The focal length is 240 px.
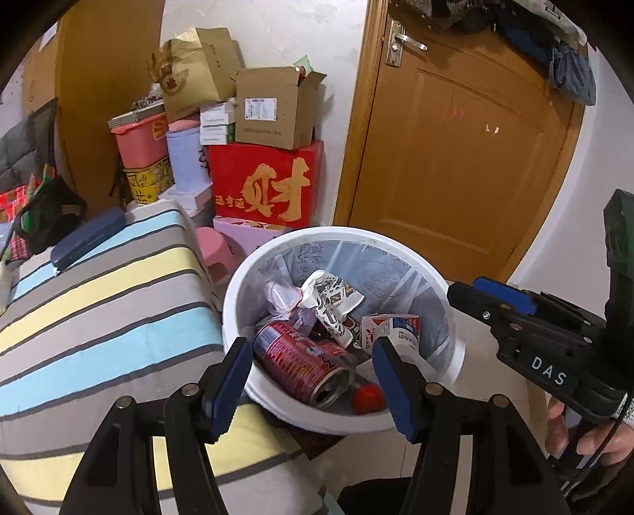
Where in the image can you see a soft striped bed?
(99,309)

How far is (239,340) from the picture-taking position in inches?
4.33

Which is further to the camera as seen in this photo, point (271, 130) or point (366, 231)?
point (271, 130)

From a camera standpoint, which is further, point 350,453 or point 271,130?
point 271,130

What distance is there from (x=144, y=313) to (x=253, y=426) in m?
0.15

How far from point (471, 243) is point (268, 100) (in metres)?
0.93

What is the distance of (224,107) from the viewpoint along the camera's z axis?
1.935 feet

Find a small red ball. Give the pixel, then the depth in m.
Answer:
[367,398], 0.193 m

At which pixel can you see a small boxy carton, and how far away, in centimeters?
(374, 325), 27.5 centimeters

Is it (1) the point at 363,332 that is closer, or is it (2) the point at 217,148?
(1) the point at 363,332

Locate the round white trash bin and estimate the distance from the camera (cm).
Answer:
[456, 349], 19.2 cm

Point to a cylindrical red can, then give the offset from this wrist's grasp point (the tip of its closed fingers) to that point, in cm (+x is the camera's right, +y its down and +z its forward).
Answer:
(297, 363), offset (-1.3, 3.3, 5.4)

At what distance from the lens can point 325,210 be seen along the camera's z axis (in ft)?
3.24

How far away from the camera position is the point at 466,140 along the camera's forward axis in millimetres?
610

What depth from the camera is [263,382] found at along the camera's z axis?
161 mm

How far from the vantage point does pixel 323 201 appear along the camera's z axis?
0.96 meters

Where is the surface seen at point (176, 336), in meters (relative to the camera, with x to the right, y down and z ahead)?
(-0.118, 0.051, 0.181)

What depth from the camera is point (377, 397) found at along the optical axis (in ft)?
0.64

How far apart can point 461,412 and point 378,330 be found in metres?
0.19

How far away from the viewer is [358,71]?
0.57 m

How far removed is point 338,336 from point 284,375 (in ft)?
0.33

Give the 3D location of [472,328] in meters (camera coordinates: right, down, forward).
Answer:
(0.666, 0.214, 0.860)

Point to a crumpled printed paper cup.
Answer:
(331, 301)
